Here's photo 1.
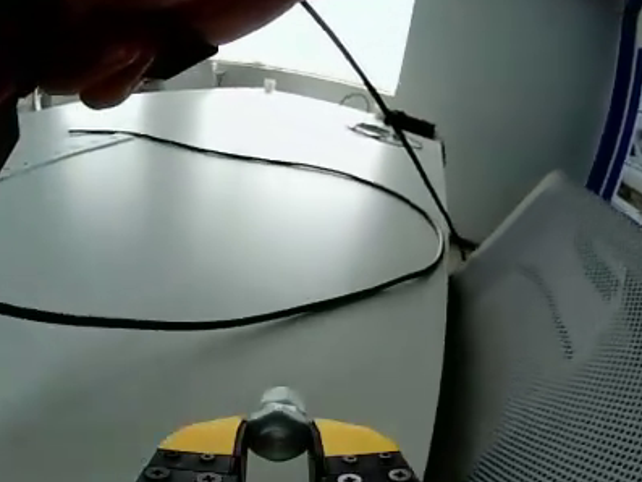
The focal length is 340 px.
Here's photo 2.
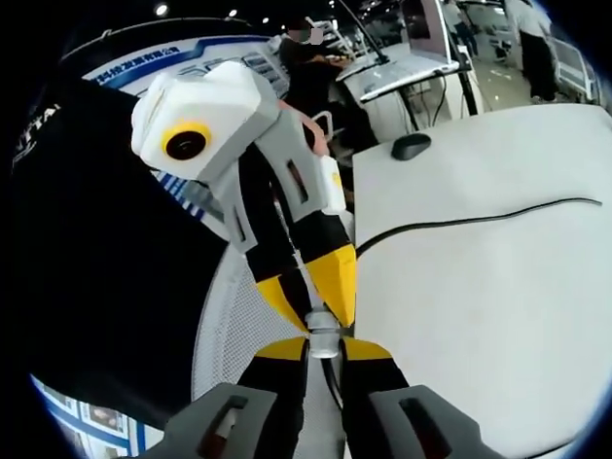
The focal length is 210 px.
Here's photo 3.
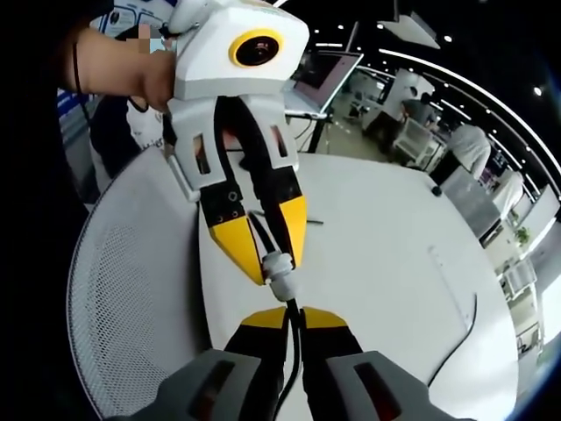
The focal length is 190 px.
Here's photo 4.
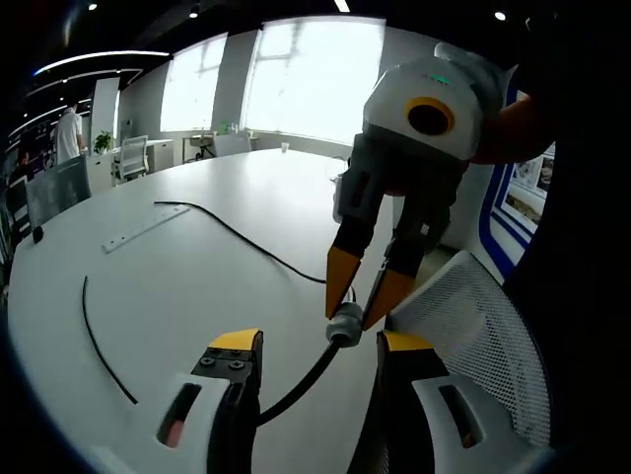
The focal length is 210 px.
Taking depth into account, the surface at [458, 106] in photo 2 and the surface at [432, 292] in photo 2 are 196.4 cm apart.
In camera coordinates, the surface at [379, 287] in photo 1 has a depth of 30.0 cm.
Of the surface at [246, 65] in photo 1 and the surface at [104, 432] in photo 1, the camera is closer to the surface at [104, 432] in photo 1.
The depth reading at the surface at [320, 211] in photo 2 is 10.4 cm.
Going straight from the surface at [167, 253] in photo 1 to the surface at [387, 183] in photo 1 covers 44.7 cm.
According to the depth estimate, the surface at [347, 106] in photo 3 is 381.4 cm from the camera.
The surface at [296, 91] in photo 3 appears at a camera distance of 62.6 cm.
